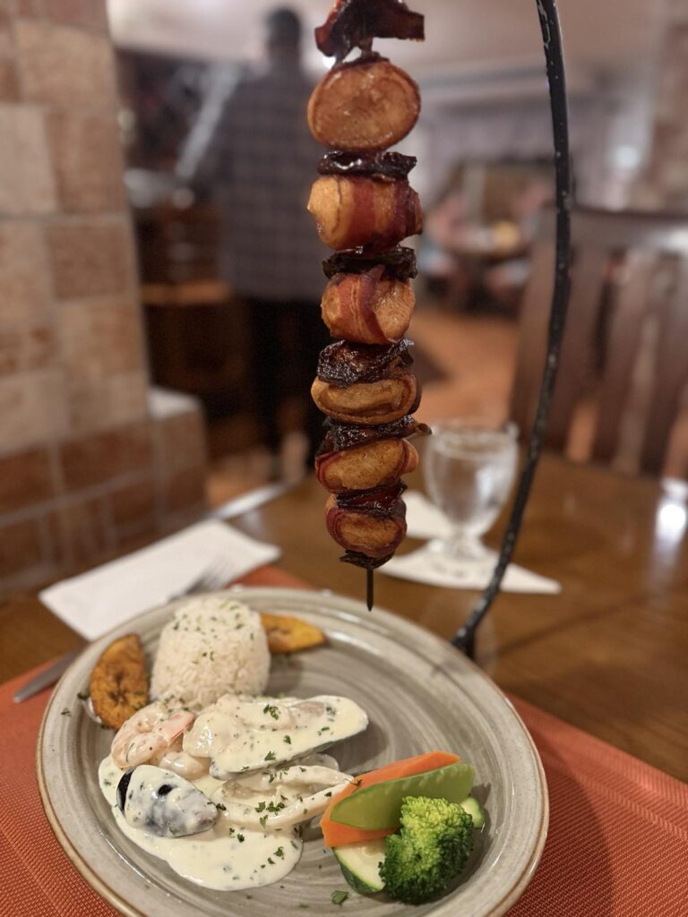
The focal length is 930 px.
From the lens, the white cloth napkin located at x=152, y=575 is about 25.3 in away.
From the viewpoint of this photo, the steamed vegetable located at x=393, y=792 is 16.9 in away.
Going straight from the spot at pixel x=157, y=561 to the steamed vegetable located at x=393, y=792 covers 11.4 in.
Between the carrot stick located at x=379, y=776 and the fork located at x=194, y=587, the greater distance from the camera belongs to the fork.
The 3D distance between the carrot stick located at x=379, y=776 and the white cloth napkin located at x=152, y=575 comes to 10.1 in.
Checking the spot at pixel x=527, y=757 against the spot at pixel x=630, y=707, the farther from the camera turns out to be the spot at pixel x=630, y=707.
